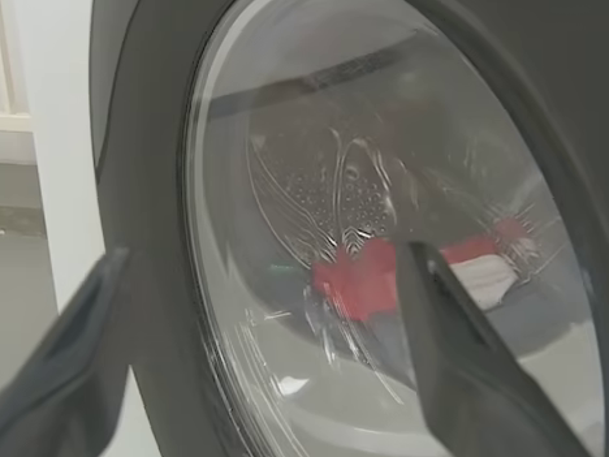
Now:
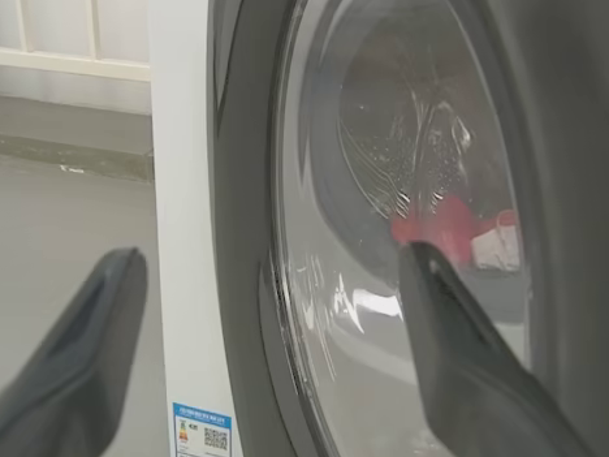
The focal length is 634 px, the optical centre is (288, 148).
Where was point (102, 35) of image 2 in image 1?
[16, 90]
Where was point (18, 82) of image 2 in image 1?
out of view
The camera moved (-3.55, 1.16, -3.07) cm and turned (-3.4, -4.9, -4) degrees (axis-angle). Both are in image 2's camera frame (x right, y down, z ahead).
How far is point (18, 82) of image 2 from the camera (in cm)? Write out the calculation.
Match in image 1: out of view, so can't triangulate
Estimated depth ≈ 159.2 cm
